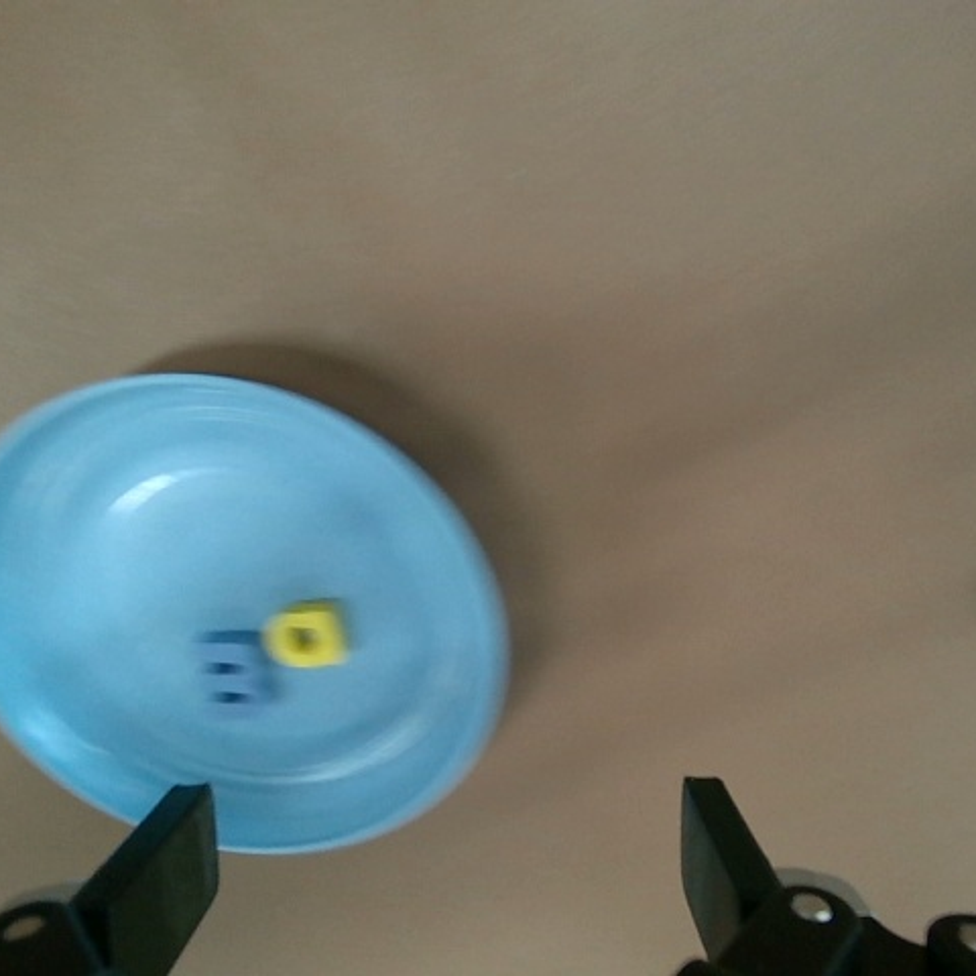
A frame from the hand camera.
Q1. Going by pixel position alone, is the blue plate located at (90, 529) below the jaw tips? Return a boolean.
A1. false

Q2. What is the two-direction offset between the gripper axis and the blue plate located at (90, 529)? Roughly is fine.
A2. 14 cm left, 4 cm up

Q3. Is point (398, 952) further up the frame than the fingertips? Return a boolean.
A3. false

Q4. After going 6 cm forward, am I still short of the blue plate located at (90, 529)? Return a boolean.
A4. true

